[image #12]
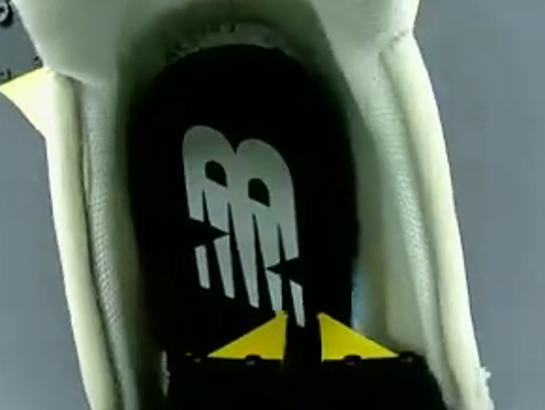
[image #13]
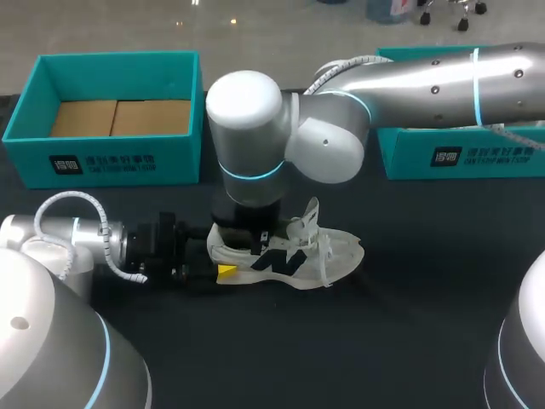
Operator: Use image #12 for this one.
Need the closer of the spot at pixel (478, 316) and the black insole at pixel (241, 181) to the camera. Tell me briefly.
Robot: The black insole at pixel (241, 181) is in front.
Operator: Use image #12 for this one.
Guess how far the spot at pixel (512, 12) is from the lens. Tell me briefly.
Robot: 5.3 in from the camera.
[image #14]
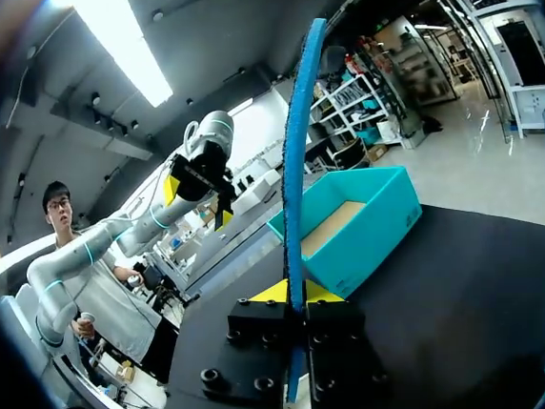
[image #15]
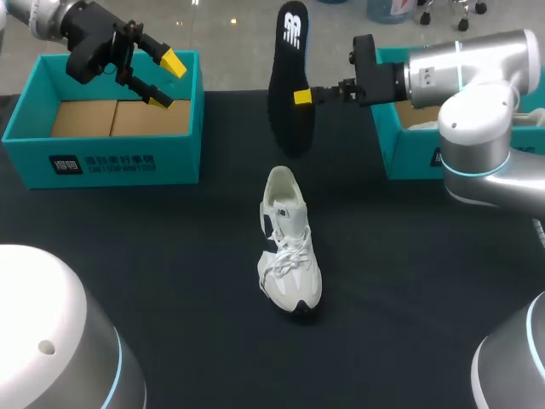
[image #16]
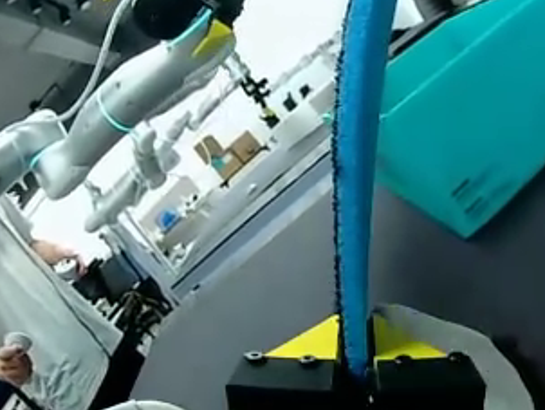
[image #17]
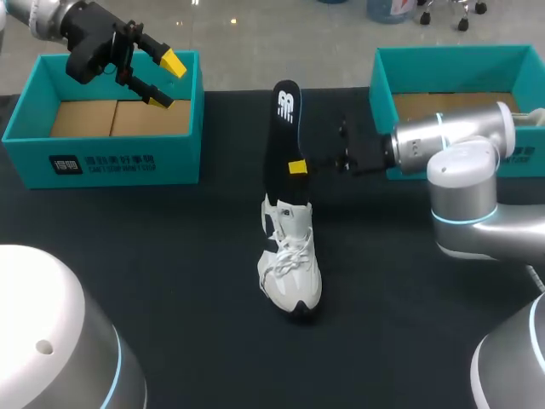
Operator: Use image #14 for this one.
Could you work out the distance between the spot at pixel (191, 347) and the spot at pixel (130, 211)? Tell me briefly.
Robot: I'd say 72.2 in.
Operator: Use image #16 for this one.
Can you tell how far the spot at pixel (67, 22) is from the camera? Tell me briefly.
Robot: Maybe 123.5 in.
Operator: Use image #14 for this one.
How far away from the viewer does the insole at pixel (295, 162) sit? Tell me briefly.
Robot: 2.8 in.
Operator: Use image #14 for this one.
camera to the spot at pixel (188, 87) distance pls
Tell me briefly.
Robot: That's 137.8 in.
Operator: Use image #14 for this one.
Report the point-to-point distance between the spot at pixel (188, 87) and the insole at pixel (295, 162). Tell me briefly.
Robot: Straight line: 181.8 in.
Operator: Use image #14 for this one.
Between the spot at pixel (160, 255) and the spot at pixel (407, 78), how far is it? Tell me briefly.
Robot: Close to 244.7 in.
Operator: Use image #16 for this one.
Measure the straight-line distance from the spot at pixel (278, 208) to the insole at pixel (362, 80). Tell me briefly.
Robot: They're about 46.0 in apart.
